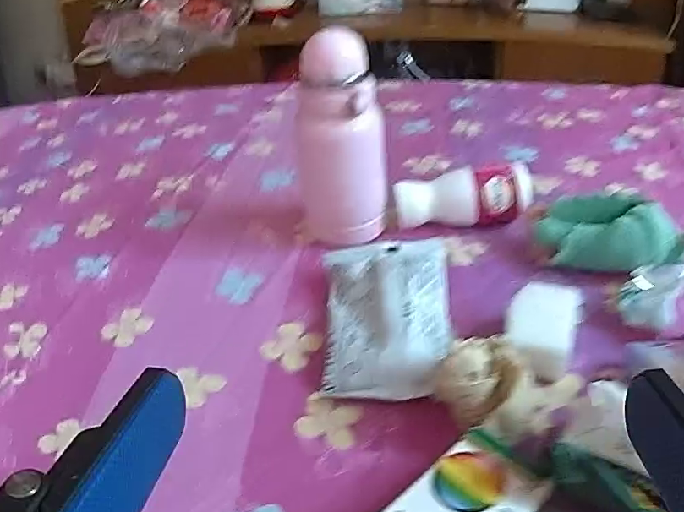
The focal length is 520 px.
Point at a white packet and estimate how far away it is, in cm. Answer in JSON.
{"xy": [391, 336], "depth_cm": 29.8}
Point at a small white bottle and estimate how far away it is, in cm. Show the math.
Location: (489, 195)
Endpoints: (395, 204), (531, 192)
Size in pixels = sqrt((531 - 395)^2 + (204 - 192)^2) = 137 px
Real size ≈ 11.2 cm
Distance = focal length * real size / size in pixels = 520 * 11.2 / 137 = 42.5 cm
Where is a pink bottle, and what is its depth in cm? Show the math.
Location: (343, 176)
Endpoints: (297, 139), (384, 133)
Size in pixels = sqrt((384 - 297)^2 + (139 - 133)^2) = 87 px
Real size ≈ 6.4 cm
Distance = focal length * real size / size in pixels = 520 * 6.4 / 87 = 38.3 cm
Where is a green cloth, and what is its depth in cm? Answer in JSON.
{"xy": [611, 233], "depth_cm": 36.3}
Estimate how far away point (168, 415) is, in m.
0.10
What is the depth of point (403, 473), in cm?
24.7
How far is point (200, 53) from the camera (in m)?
1.33
